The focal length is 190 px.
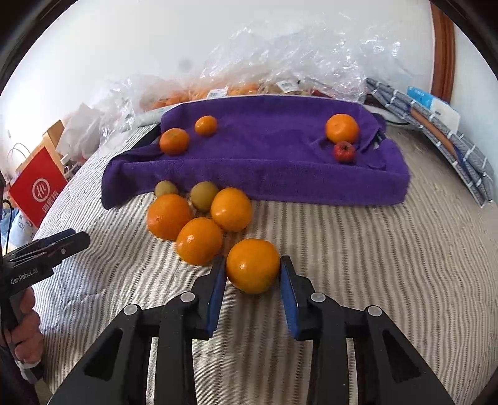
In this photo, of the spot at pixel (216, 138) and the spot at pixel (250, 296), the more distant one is the spot at pixel (216, 138).
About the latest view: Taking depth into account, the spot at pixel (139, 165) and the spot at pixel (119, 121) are twenty-six centimetres apart.
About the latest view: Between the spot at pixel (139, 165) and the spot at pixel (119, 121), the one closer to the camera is the spot at pixel (139, 165).
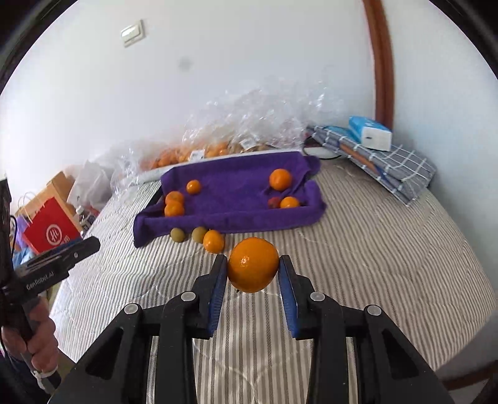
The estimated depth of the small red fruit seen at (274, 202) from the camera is thirty-two centimetres.
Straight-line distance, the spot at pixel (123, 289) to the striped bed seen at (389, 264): forty-one centimetres.
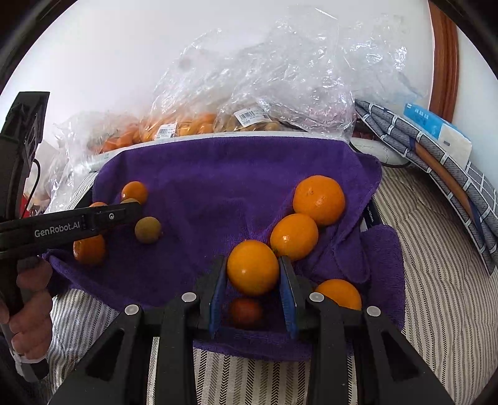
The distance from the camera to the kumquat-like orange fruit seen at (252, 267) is ten centimetres.
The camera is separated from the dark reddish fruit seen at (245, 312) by nine centimetres.
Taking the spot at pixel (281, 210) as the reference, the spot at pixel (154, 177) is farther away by seven centimetres.
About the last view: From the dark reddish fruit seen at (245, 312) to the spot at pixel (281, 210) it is nine centimetres.
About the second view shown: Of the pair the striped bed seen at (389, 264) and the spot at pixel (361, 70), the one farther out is the spot at pixel (361, 70).
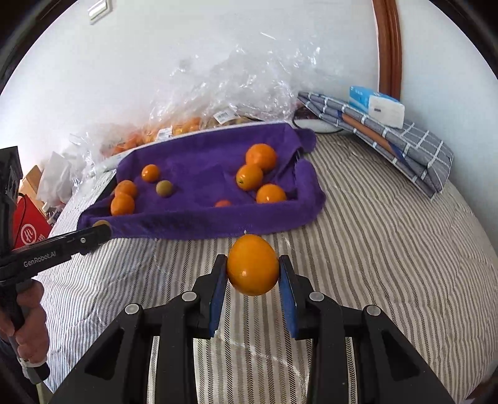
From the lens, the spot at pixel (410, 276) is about thirteen centimetres away.
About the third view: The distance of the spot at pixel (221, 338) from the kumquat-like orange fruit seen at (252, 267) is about four centimetres.
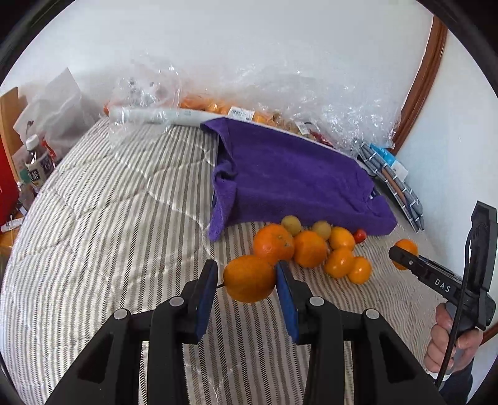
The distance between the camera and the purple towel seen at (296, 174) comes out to thirty-one centimetres.
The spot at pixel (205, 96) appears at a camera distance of thirty-nine centimetres.
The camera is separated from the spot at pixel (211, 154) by twenty-nine centimetres.
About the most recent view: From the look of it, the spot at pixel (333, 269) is nineteen centimetres from the camera.
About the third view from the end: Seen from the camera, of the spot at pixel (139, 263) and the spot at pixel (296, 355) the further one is the spot at pixel (139, 263).
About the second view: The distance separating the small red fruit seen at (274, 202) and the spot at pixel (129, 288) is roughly twenty-nine centimetres.
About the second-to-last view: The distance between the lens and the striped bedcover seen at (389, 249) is sixteen centimetres.
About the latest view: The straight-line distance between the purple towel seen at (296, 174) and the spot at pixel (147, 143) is twenty-five centimetres.
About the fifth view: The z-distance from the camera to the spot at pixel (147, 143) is twenty-seven centimetres.
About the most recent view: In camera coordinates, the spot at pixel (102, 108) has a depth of thirty-six centimetres.
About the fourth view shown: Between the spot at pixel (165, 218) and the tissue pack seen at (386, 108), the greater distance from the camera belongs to the tissue pack seen at (386, 108).
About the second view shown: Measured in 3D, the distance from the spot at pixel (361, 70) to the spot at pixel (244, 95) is forty-two centimetres.
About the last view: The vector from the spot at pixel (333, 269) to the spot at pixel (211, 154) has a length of twenty-four centimetres.
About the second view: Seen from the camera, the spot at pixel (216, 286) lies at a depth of nine centimetres.
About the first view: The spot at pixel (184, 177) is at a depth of seventeen centimetres.
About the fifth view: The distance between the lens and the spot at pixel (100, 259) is fourteen centimetres.
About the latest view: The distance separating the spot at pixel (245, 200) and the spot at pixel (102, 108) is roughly fifty-three centimetres.
